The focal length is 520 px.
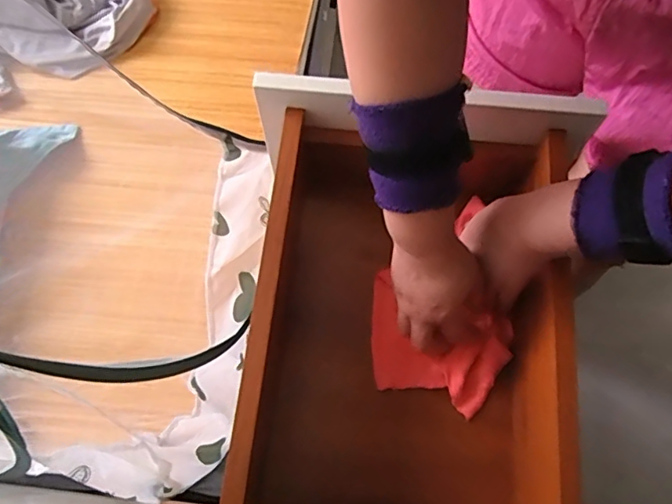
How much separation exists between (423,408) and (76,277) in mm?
496

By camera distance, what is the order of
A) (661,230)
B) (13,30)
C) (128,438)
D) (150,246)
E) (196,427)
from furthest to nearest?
(13,30) → (150,246) → (196,427) → (128,438) → (661,230)

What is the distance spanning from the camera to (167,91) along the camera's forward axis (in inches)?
33.49

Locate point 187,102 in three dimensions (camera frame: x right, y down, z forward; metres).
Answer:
(-0.238, -0.238, 0.846)

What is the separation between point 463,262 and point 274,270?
0.555 ft

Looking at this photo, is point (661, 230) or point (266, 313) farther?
point (266, 313)

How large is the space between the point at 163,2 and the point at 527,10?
25.85 inches

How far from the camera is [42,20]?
0.834m

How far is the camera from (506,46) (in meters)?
0.563

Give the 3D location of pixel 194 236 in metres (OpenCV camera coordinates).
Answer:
(-0.200, -0.022, 0.745)

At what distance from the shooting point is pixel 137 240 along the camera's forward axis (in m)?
0.749

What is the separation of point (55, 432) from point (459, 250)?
1.221 ft

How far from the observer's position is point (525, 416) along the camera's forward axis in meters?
0.488

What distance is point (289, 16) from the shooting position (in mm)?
899

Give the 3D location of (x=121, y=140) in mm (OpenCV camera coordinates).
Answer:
(-332, -172, 818)

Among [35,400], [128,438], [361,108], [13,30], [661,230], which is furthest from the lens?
[13,30]

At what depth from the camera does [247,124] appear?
0.842 metres

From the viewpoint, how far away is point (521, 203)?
43.5 centimetres

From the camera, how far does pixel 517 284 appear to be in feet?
1.583

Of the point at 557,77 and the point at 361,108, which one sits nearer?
the point at 361,108

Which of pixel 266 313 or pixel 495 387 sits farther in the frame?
pixel 495 387

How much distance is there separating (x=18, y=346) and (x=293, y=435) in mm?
369

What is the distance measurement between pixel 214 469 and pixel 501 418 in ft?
1.076
